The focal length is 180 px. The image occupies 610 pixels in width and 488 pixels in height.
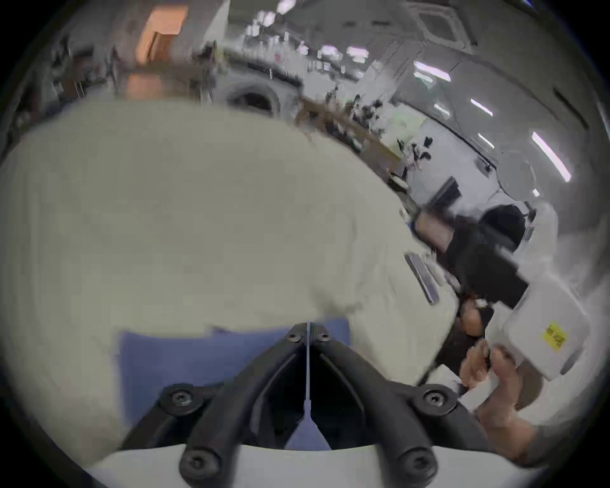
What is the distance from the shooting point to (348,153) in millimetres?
990

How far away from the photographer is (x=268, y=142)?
0.500m

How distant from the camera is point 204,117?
44.8cm

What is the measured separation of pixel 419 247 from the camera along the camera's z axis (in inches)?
23.08

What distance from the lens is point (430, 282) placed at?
0.434 m

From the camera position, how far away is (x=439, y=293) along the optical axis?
43.8 centimetres

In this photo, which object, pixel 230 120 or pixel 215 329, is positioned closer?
pixel 215 329

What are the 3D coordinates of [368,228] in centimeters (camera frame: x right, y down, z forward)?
(16.5, -4.3, 45.3)

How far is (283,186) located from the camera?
375 mm

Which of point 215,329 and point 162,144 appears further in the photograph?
point 162,144

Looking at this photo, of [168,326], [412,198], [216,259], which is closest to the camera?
[168,326]

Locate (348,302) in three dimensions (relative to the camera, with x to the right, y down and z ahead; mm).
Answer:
(65, 88, 260)

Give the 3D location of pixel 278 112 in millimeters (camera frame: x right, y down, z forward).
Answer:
(-202, -988, 1110)

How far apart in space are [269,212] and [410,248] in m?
0.469

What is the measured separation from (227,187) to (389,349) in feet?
1.248

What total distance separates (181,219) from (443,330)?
1.921ft

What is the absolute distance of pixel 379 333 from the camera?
24.8cm

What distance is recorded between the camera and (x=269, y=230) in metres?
0.276

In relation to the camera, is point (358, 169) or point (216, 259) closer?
point (216, 259)

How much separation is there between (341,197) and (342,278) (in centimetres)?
27.7

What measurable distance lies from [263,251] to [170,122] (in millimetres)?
484

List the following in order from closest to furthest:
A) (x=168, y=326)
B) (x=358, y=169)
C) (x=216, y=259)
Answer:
1. (x=168, y=326)
2. (x=216, y=259)
3. (x=358, y=169)

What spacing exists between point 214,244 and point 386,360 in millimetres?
294
